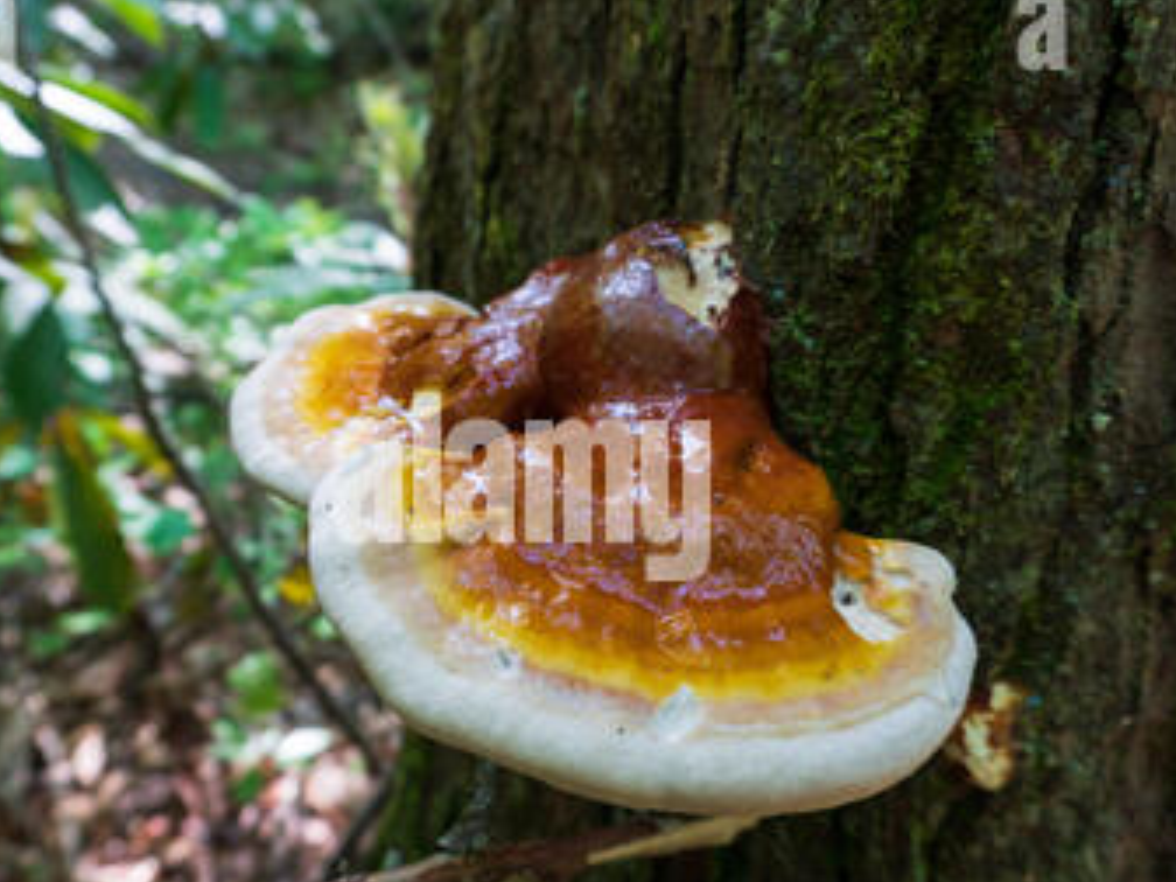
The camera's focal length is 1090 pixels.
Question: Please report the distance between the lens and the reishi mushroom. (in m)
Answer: 0.240m

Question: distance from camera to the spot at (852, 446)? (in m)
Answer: 0.304m

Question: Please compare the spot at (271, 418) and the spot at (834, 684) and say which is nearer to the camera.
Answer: the spot at (834, 684)

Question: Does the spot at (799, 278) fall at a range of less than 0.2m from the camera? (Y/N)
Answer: N

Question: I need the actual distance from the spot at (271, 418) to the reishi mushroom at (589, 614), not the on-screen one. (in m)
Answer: 0.124m

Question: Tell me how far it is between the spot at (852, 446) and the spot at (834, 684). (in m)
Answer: 0.090m

